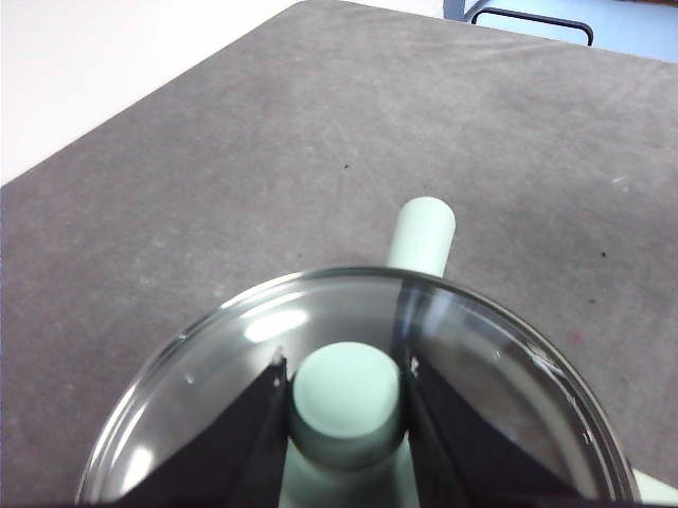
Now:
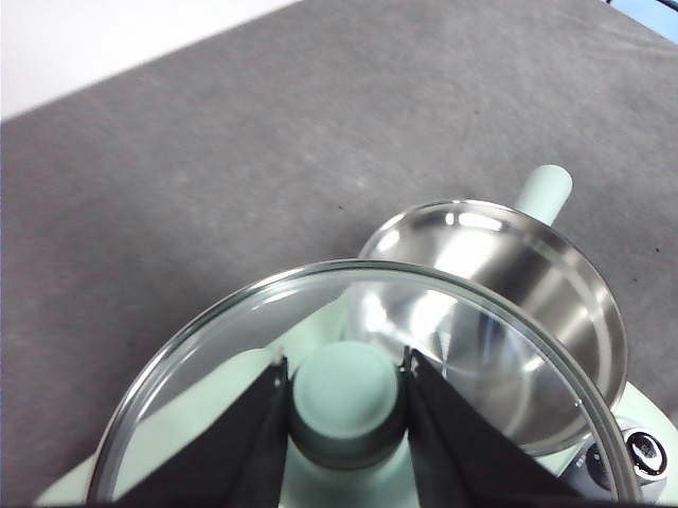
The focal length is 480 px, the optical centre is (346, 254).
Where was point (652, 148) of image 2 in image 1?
[553, 143]
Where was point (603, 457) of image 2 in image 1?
moved
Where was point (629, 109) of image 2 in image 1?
[514, 111]
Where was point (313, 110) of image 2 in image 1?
[148, 223]
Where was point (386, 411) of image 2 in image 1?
moved
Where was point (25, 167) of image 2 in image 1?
out of view
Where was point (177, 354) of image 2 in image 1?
moved
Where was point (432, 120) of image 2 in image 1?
[297, 189]
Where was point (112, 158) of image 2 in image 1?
out of view
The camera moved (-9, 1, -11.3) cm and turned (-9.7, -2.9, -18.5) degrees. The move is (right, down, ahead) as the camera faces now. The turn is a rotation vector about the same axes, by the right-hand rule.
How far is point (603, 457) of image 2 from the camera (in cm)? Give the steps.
Match in image 1: it moved, so can't triangulate
Depth by eye: about 14.9 cm
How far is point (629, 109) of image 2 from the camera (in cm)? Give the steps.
Match in image 1: (514, 111)
Lens distortion: small
Corrected for the turn = (514, 111) rotated by (9.7, 2.9, 18.5) degrees = (606, 86)
Disparity in x = 606 - 629 = -23 px
Pixels from centre = 606 - 346 = 260 px
Depth = (focal length * move right - pixels from centre * move ahead) / disparity = (480 * (-9) - 260 * (-11.3)) / (-23) = (-4320 - (-2938)) / (-23) = -1382 / (-23) = 60.1 cm
